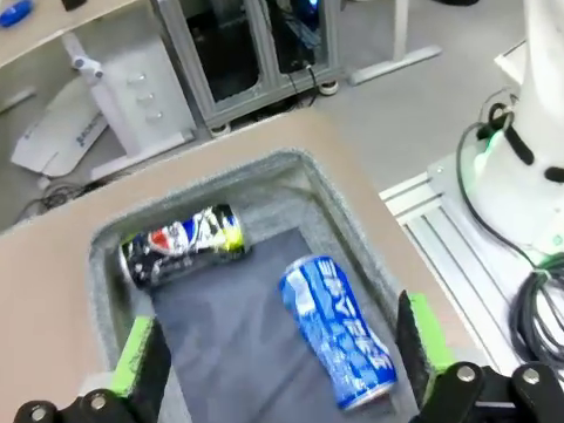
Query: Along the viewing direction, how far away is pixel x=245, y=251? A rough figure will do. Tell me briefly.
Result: It's about 16 in away.
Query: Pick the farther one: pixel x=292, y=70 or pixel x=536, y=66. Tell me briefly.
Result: It's pixel x=292, y=70.
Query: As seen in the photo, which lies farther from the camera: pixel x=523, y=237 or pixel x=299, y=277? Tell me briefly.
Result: Pixel x=523, y=237, it's more distant.
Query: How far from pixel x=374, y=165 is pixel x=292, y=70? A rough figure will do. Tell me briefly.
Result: Straight line: 20 in.
